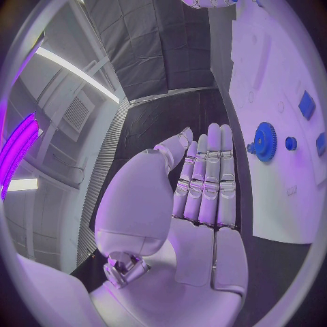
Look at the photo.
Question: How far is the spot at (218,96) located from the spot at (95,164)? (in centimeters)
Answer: Approximately 174.2 centimeters.

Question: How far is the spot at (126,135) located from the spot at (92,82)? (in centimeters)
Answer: Approximately 96.6 centimeters.

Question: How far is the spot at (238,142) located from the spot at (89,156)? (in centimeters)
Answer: Approximately 181.8 centimeters.

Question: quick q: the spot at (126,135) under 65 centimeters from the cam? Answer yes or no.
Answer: no

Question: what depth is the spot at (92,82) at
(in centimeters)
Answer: The camera is 94.9 centimeters from the spot at (92,82).

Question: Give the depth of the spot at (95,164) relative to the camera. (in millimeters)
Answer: It's 1136 millimeters away.

